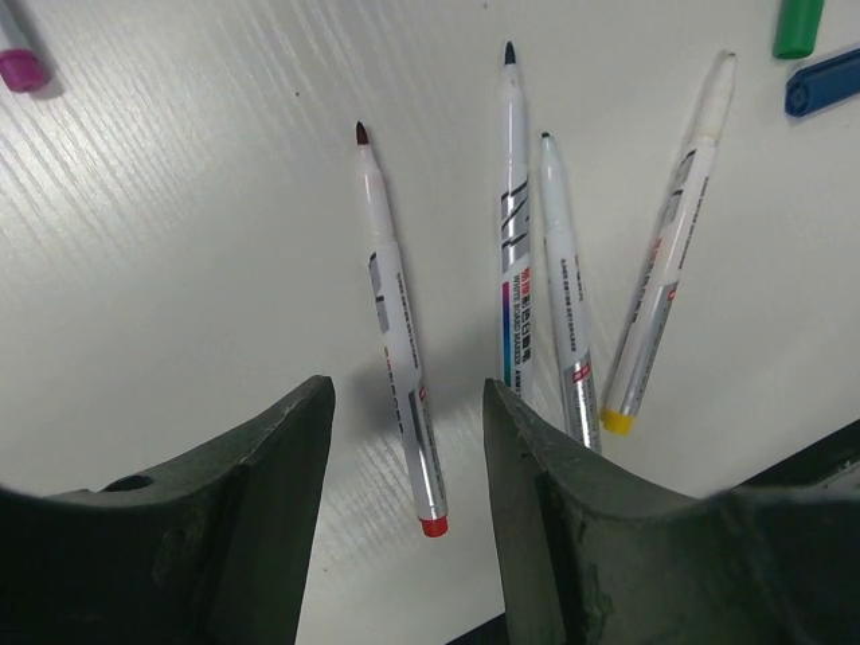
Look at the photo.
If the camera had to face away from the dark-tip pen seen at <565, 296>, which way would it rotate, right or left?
Left
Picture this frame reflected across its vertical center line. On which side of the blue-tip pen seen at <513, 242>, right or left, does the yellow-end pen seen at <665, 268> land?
Left
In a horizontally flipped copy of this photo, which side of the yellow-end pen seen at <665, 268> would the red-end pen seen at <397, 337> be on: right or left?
Right
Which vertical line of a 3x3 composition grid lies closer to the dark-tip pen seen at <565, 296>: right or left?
Right
